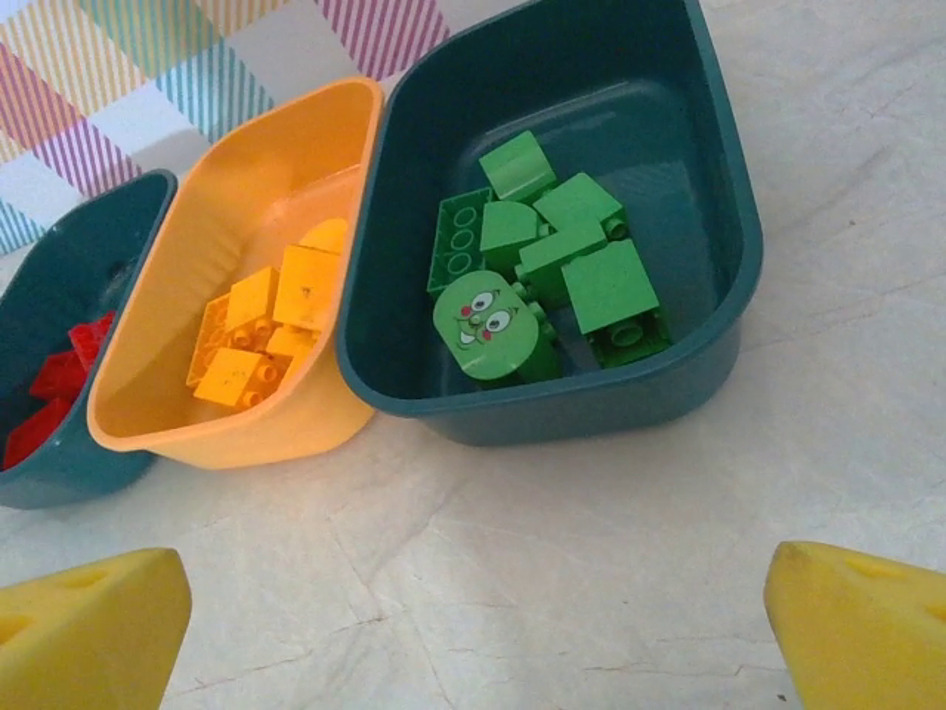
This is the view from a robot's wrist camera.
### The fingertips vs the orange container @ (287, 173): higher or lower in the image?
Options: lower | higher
lower

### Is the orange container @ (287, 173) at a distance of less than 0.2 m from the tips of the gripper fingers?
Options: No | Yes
No

